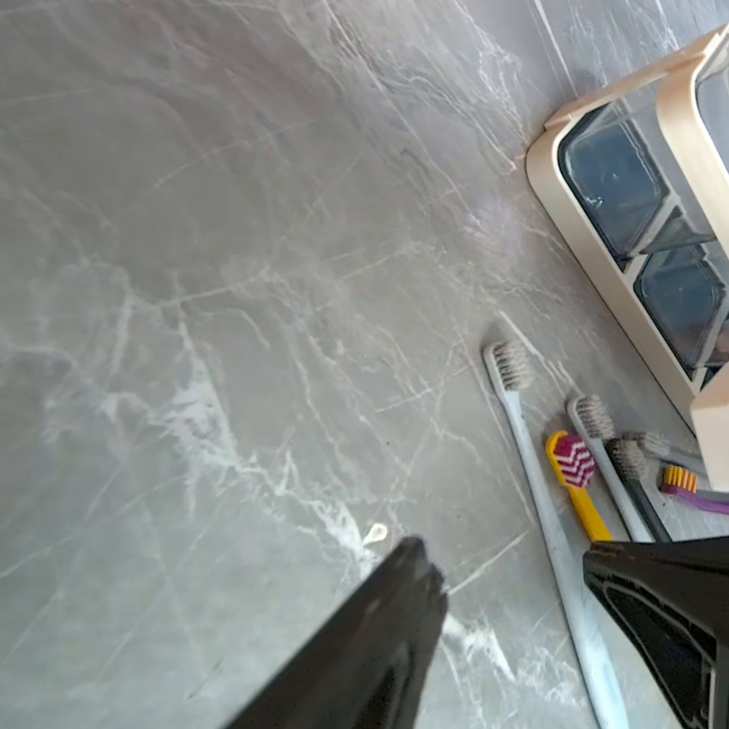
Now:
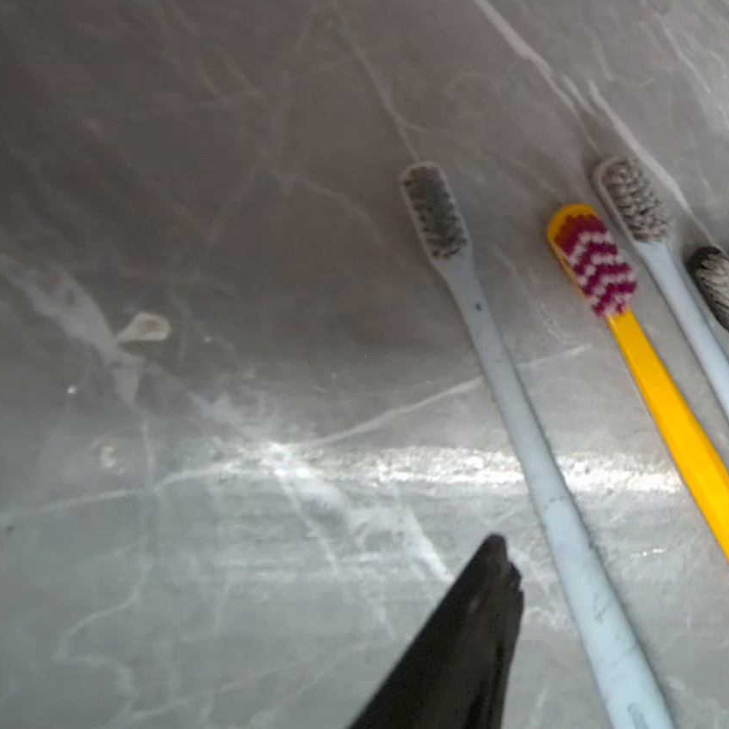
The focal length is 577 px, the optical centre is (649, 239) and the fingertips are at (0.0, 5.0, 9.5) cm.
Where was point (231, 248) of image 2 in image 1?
[416, 477]
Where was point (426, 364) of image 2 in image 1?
[498, 530]
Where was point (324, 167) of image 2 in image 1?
[456, 424]
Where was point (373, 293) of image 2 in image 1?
[476, 492]
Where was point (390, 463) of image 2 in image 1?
[486, 604]
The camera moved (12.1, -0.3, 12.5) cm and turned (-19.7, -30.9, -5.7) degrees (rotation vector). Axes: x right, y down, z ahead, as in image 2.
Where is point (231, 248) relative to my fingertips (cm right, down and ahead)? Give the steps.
Same point in image 1: (416, 477)
Lens distortion: small
Without the rotation = (416, 477) rotated by (19.7, 30.9, 5.7) degrees = (736, 249)
Disparity in x = 736 - 231 = 505 px
Pixels from centre = 736 - 649 = 87 px
Depth = (focal length * move right - pixels from centre * move ahead) / disparity = (577 * 12.1 - 87 * 12.5) / 505 = (6981.7 - 1087.5) / 505 = 5894.2 / 505 = 11.7 cm
Right of the camera = (x - centre x) * depth / focal length = (231 - 649) * 11.7 / 577 = -8.5 cm
Down from the camera = (y - centre y) * depth / focal length = (248 - 239) * 11.7 / 577 = 0.2 cm
From the fingertips = (right, down, depth) - fingertips = (-8.5, 0.2, 11.7) - (0.0, 5.0, 9.5) = (-8.5, -4.8, 2.2) cm
Between the fingers? no
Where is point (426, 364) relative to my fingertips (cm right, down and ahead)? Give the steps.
Same point in image 1: (498, 530)
Lens distortion: small
Without the rotation = (498, 530) rotated by (19.7, 30.9, 5.7) degrees = (802, 307)
Disparity in x = 802 - 426 = 376 px
Pixels from centre = 802 - 649 = 153 px
Depth = (focal length * move right - pixels from centre * move ahead) / disparity = (577 * 12.1 - 153 * 12.5) / 376 = (6981.7 - 1912.5) / 376 = 5069.2 / 376 = 13.5 cm
Right of the camera ~ -5.2 cm
Down from the camera ~ 2.7 cm
From the fingertips = (right, down, depth) - fingertips = (-5.2, 2.7, 13.5) - (0.0, 5.0, 9.5) = (-5.2, -2.3, 4.0) cm
Between the fingers? no
